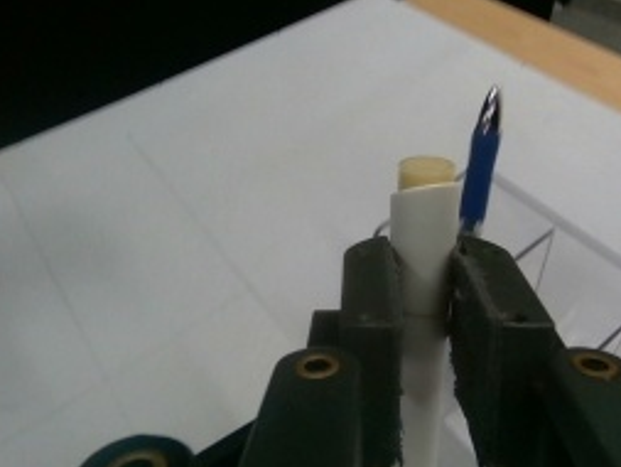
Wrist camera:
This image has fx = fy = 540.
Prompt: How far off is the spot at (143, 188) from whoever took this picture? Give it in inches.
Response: 15.8 in

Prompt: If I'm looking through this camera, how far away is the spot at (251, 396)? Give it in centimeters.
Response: 27.9 cm

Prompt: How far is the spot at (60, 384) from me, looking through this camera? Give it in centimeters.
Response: 30.4 cm

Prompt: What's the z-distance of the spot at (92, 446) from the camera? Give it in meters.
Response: 0.277 m

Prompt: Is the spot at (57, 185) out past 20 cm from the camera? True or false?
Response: True

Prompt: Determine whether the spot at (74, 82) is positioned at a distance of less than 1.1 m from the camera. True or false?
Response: True

